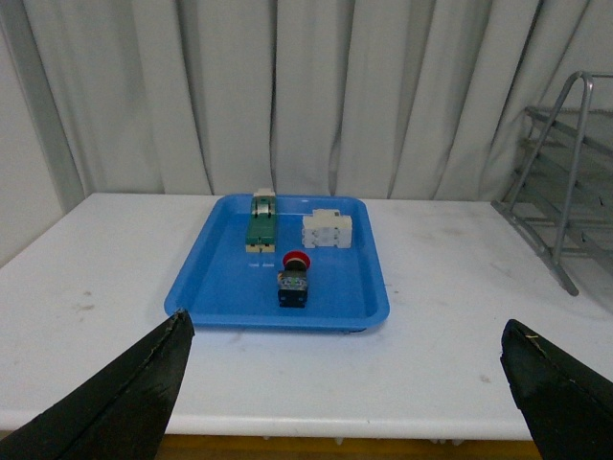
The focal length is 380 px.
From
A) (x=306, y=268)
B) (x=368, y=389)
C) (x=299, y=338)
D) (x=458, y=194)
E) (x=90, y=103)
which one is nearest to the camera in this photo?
(x=368, y=389)

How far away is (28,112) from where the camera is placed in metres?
0.624

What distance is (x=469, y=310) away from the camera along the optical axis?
48.7cm

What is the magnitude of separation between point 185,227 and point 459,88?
1.724 feet

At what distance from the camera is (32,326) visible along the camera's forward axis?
449mm

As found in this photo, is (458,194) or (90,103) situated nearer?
(90,103)

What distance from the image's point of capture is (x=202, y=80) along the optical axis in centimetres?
62.7

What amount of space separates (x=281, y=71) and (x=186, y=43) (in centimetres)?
15.6

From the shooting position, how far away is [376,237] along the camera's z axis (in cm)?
63.9

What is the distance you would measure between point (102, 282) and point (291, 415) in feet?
1.090

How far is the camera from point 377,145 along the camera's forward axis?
0.688 metres

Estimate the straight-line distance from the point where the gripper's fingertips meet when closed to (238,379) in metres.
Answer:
0.318

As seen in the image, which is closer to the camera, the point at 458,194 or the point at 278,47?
the point at 278,47

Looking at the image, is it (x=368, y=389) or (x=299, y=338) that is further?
(x=299, y=338)

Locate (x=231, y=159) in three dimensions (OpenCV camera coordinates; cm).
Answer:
(-13.8, -14.0, 70.4)

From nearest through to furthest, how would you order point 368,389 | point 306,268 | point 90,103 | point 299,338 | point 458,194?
point 368,389 < point 299,338 < point 306,268 < point 90,103 < point 458,194

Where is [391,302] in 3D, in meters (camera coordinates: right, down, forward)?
(0.109, 0.086, 0.492)

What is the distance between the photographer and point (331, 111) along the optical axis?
642mm

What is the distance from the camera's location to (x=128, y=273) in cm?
54.1

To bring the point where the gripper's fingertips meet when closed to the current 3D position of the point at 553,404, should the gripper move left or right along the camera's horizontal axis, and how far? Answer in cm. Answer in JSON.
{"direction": "right", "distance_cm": 4.3}

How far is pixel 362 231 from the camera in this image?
605 millimetres

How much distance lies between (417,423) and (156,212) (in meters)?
0.571

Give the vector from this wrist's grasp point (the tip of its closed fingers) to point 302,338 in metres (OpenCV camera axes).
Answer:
(-0.014, 0.097, 0.336)

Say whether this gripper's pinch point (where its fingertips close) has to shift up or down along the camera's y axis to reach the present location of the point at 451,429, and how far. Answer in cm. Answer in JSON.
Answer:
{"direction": "down", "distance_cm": 16.2}

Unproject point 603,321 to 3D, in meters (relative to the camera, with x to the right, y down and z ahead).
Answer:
(0.369, 0.107, 0.470)

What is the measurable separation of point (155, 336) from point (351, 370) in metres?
0.346

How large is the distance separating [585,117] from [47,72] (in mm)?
801
